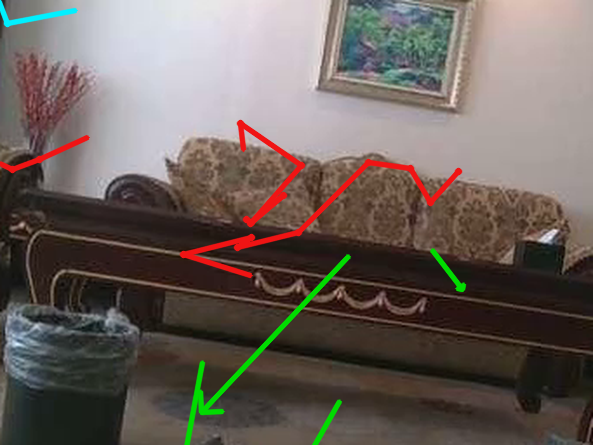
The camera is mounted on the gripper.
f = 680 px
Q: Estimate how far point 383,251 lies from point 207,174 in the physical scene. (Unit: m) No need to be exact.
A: 2.0
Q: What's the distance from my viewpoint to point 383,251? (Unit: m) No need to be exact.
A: 1.7
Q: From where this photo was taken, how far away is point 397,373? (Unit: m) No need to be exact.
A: 2.9
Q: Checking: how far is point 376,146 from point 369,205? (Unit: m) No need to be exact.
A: 0.5
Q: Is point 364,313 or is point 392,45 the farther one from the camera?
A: point 392,45
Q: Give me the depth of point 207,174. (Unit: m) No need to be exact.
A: 3.6
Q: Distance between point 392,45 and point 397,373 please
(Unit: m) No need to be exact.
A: 1.9
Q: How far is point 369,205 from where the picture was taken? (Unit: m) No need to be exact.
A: 3.6
